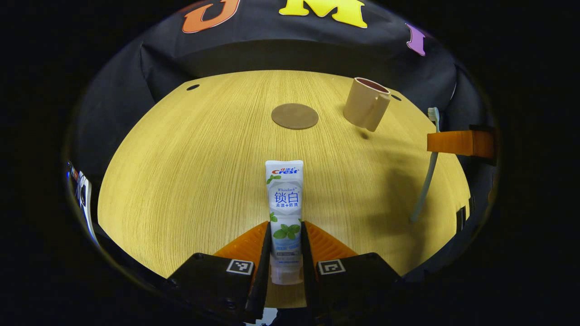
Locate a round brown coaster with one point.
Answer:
[294, 116]

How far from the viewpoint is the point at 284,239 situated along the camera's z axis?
4.46 inches

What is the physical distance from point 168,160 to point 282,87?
0.36 m

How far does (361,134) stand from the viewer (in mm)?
263

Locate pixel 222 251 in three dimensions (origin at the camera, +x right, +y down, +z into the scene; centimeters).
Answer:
(-5.0, 7.2, 7.9)

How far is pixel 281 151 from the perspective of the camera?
22.2 centimetres

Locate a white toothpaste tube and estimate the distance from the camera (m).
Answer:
(285, 199), 0.122 m

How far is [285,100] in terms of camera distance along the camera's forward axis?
1.042ft

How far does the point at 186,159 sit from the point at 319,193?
220mm

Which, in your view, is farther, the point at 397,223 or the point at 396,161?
the point at 396,161

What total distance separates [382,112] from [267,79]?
39.1 cm

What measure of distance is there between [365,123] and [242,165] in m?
0.24

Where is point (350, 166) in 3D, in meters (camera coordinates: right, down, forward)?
(0.097, 0.003, 0.214)

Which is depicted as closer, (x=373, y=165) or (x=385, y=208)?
(x=385, y=208)

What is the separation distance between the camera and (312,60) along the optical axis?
1.415ft

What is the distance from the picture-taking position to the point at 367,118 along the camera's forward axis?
0.784 ft

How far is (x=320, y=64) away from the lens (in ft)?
1.47

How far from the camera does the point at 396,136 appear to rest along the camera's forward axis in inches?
10.97

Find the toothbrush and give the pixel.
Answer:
[428, 176]

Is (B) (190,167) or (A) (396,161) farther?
(A) (396,161)
